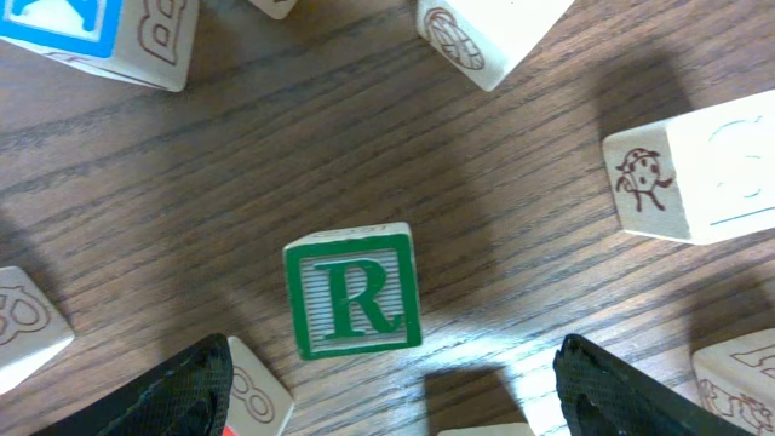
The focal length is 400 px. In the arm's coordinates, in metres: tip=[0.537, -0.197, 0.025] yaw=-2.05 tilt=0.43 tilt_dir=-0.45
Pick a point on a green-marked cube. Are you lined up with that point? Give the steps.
Green-marked cube: pixel (351, 274)
Going straight down, the gripper lands at: (386, 357)
Offset right in the picture ≈ -0.007 m
Offset up in the picture ≈ 0.021 m
Picture right, in the arm's axes = (cos(yaw), sin(yaw)) = (cos(-2.05), sin(-2.05)) = (-0.461, -0.887)
Picture up, in the arm's axes = (-sin(yaw), cos(yaw)) = (0.887, -0.461)
Move = offset right × picture right + offset up × picture up = -0.007 × (-0.461, -0.887) + 0.021 × (0.887, -0.461) = (0.022, -0.003) m
Goal = tip + move = (0.537, -0.197) + (0.022, -0.003) = (0.559, -0.200) m
Length of the move = √(0.022² + (-0.003)²) = 0.022 m
Lined up (within 0.02 m)? 0.022 ≥ 0.02, so no
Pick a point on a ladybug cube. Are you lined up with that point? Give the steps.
Ladybug cube: pixel (486, 34)
Going straight down, the gripper lands at: (386, 357)
Offset right in the picture ≈ 0.023 m
Offset up in the picture ≈ 0.075 m
Picture right, in the arm's axes = (cos(yaw), sin(yaw)) = (cos(-2.05), sin(-2.05)) = (-0.461, -0.887)
Picture up, in the arm's axes = (-sin(yaw), cos(yaw)) = (0.887, -0.461)
Move = offset right × picture right + offset up × picture up = 0.023 × (-0.461, -0.887) + 0.075 × (0.887, -0.461) = (0.056, -0.055) m
Goal = tip + move = (0.537, -0.197) + (0.056, -0.055) = (0.593, -0.252) m
Length of the move = √(0.056² + (-0.055)²) = 0.078 m
Lined up (within 0.02 m)? 0.078 ≥ 0.02, so no
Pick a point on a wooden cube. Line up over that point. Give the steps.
Wooden cube: pixel (690, 164)
Going straight down, the gripper lands at: (386, 357)
Offset right in the picture ≈ 0.069 m
Offset up in the picture ≈ 0.047 m
Picture right, in the arm's axes = (cos(yaw), sin(yaw)) = (cos(-2.05), sin(-2.05)) = (-0.461, -0.887)
Picture up, in the arm's axes = (-sin(yaw), cos(yaw)) = (0.887, -0.461)
Move = offset right × picture right + offset up × picture up = 0.069 × (-0.461, -0.887) + 0.047 × (0.887, -0.461) = (0.010, -0.083) m
Goal = tip + move = (0.537, -0.197) + (0.010, -0.083) = (0.547, -0.280) m
Length of the move = √(0.010² + (-0.083)²) = 0.084 m
Lined up before moving (within 0.02 m)? 0.084 ≥ 0.02, so no
